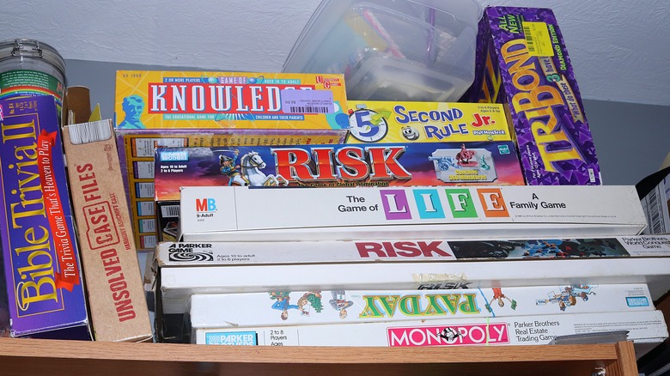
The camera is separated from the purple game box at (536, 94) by 1.42 meters.
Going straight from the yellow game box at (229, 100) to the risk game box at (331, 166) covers 0.14 meters.
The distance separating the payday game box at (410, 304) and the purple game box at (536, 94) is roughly 0.36 meters.
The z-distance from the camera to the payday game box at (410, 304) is 1.21 meters.
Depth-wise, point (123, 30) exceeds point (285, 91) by 0.25 meters.
